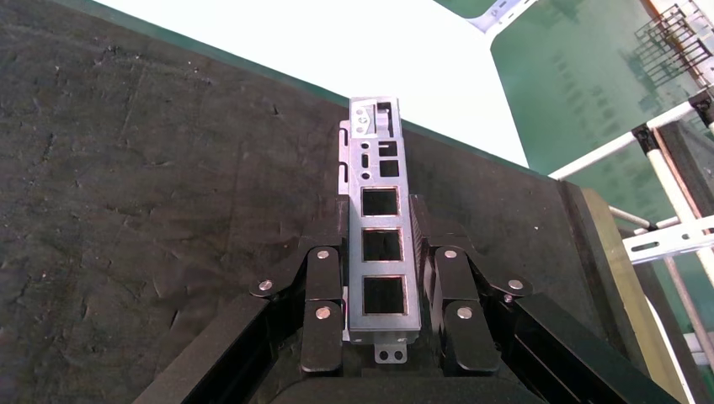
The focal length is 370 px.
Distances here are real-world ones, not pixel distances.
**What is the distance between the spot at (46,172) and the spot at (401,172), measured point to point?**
13.6 centimeters.

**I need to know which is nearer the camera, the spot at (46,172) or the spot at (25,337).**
The spot at (25,337).

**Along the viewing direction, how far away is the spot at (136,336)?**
11.8 centimeters.

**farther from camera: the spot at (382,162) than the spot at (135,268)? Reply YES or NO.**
YES.

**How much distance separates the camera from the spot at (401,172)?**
17.2 centimeters.

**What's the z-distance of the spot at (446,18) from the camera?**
61.3 centimeters.

